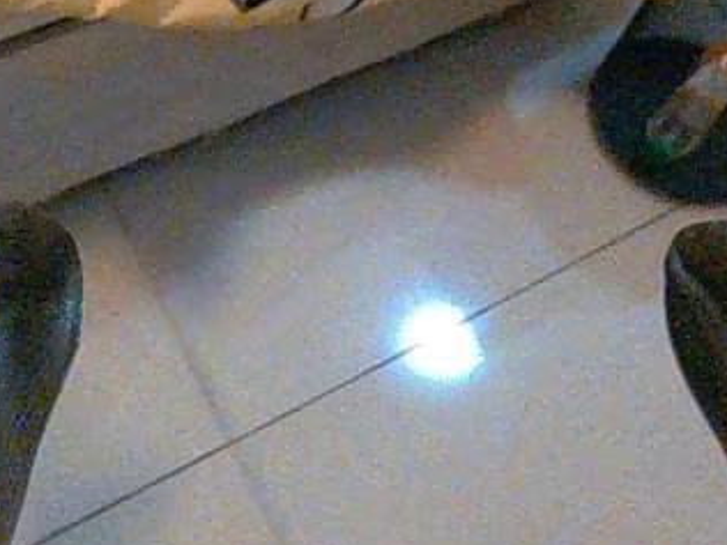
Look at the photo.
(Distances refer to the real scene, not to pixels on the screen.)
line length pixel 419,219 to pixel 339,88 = 148 mm
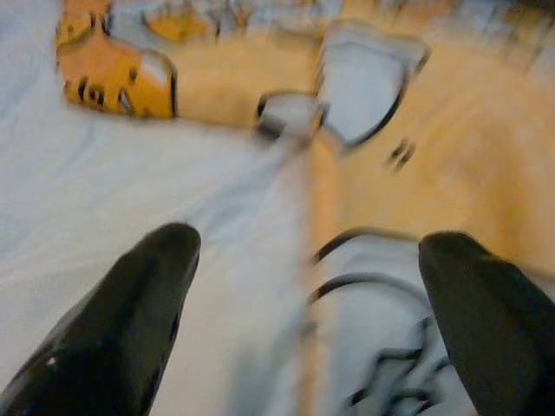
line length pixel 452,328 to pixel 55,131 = 330 mm
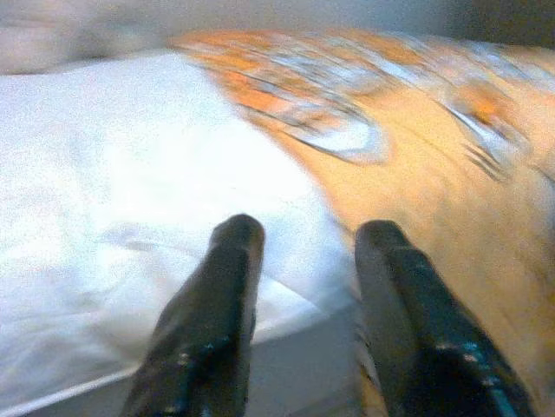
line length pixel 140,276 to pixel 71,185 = 191 mm
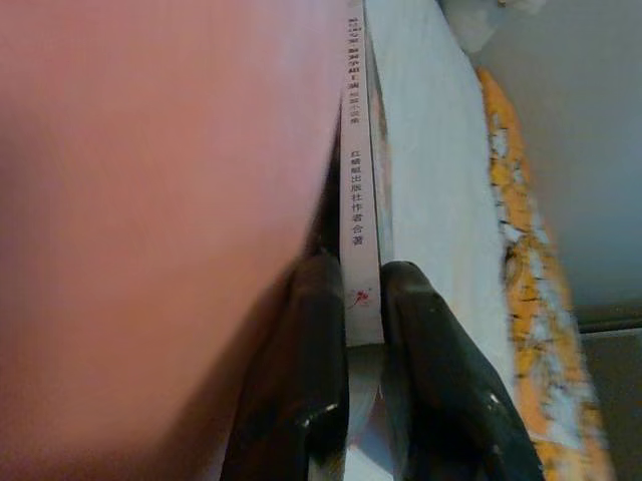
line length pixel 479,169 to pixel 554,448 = 477 mm
